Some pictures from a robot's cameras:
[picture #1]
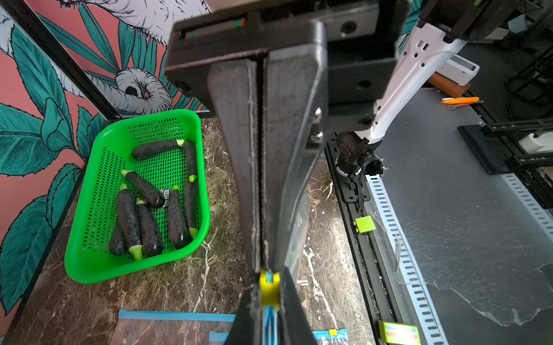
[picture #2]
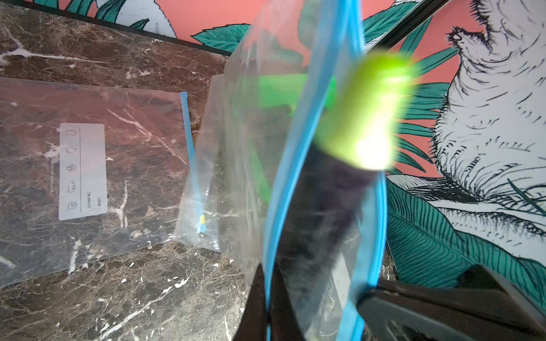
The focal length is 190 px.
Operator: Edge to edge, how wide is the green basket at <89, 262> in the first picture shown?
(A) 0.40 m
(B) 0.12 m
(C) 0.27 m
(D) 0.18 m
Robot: C
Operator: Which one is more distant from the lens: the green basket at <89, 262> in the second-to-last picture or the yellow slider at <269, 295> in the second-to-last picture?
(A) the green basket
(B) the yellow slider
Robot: A
